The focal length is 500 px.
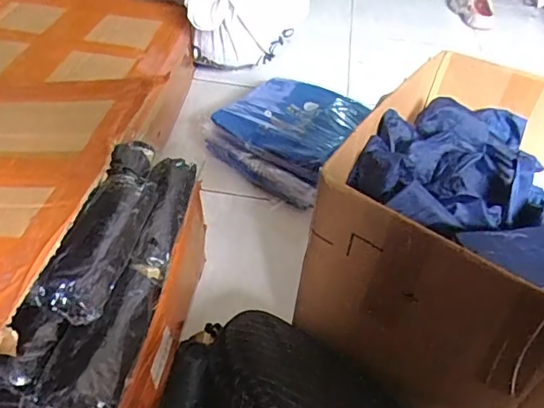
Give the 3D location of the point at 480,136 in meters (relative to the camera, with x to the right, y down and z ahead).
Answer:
(0.279, -0.090, 0.664)

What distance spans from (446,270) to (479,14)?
1.49 meters

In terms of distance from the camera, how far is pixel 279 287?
0.80 m

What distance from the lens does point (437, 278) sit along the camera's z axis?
461 millimetres

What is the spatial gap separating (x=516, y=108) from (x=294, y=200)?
39.0 cm

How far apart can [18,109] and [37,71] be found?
393 mm

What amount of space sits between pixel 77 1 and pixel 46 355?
2.686 ft

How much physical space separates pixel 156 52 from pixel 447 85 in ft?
1.97

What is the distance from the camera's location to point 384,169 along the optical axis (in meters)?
0.54

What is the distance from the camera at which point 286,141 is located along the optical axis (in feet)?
3.04

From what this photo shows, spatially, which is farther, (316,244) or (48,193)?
(316,244)

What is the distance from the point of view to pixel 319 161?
2.879 feet

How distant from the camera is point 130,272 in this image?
0.52m

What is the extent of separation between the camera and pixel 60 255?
1.570ft

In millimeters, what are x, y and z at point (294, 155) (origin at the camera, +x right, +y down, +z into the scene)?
(40, -87, 900)

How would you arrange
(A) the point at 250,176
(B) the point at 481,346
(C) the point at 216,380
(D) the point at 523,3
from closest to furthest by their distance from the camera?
(B) the point at 481,346, (C) the point at 216,380, (A) the point at 250,176, (D) the point at 523,3

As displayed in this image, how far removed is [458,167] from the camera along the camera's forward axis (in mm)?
606

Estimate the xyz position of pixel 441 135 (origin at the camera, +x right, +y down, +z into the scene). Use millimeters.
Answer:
(219, -88, 640)

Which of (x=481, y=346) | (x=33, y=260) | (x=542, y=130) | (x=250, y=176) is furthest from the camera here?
(x=250, y=176)

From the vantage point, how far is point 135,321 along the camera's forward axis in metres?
0.49

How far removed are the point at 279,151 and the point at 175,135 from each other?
28.0 cm

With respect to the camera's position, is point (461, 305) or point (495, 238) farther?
point (495, 238)
